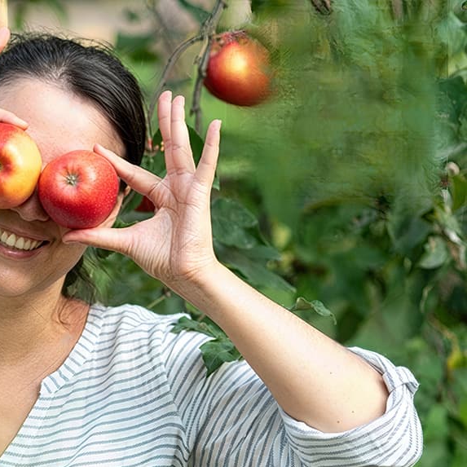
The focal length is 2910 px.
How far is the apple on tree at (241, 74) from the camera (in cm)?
310.3
